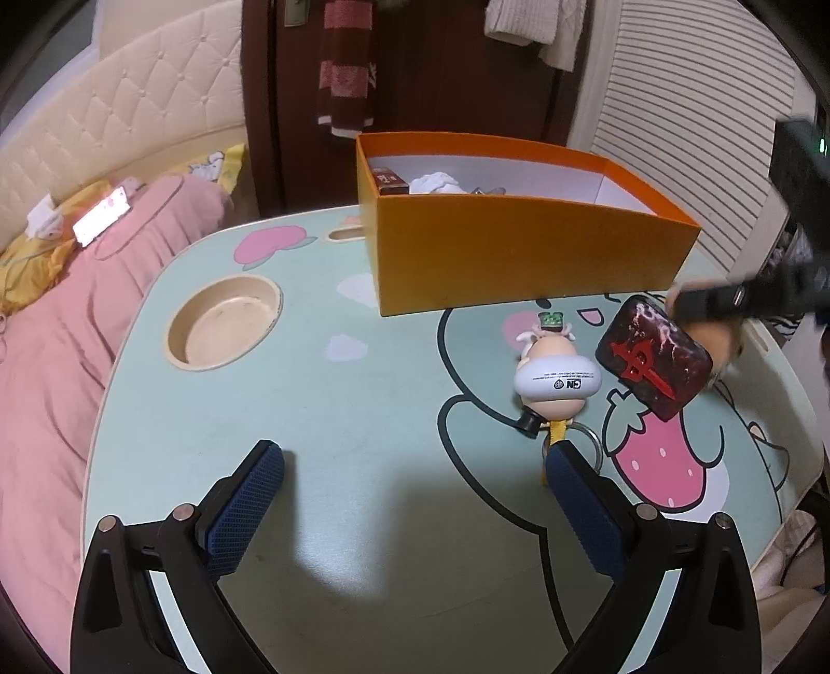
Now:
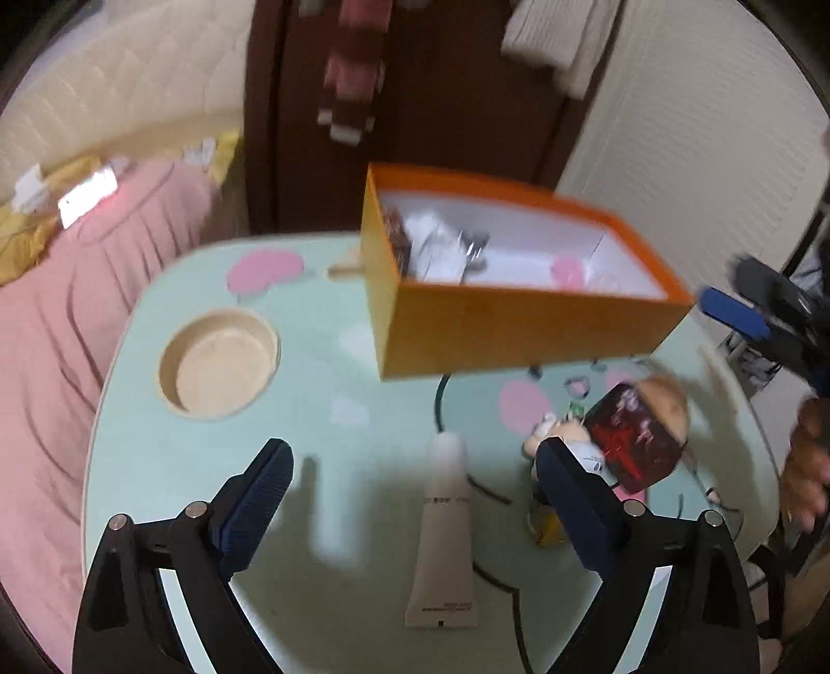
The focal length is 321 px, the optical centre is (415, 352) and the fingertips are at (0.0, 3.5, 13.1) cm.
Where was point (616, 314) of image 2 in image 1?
[619, 235]
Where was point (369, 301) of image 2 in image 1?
[368, 250]
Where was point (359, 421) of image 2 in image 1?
[356, 354]
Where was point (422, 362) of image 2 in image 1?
[419, 292]
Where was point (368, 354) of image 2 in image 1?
[369, 296]
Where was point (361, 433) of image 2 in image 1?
[359, 365]
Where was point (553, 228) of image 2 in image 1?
[550, 175]
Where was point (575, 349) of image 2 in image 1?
[582, 279]
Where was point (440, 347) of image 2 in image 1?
[435, 273]
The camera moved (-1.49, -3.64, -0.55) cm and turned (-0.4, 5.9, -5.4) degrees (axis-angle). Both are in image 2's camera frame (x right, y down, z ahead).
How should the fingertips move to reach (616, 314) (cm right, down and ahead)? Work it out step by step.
In image 1: (619, 235)
Lens distortion: too large to triangulate
Depth by eye ≈ 16.4 cm
Right of the camera ≈ 12.0 cm
Down from the camera ≈ -2.2 cm
From the fingertips = (right, down, depth) - fingertips = (12.0, -2.2, 16.4) - (0.0, 3.5, 13.1) = (12.0, -5.7, 3.3) cm
Is that point where the fingertips would close? no
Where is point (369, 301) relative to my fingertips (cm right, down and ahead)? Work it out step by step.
In image 1: (368, 250)
Lens distortion: small
With the camera's turn undone = (368, 250) rotated by (0.4, -5.9, 5.4) degrees = (344, 240)
Parallax in y = 240 - 301 = -61 px
Pixels from centre = 240 - 352 = -112 px
Depth = (focal length · move down - pixels from centre · move ahead) / parallax = (321 · (-3.64) - (-112) · (-0.55)) / (-61) = (-1168.44 - 61.6) / (-61) = -1230.04 / (-61) = 20.2 cm
Right of the camera = (x - centre x) · depth / focal length = (369 - 415) · 20.2 / 321 = -2.9 cm
Down from the camera = (y - centre y) · depth / focal length = (301 - 352) · 20.2 / 321 = -3.2 cm
From the fingertips = (right, down, depth) - fingertips = (-2.9, -3.2, 20.2) - (0.0, 3.5, 13.1) = (-2.9, -6.7, 7.1) cm
Is that point where the fingertips would close? no
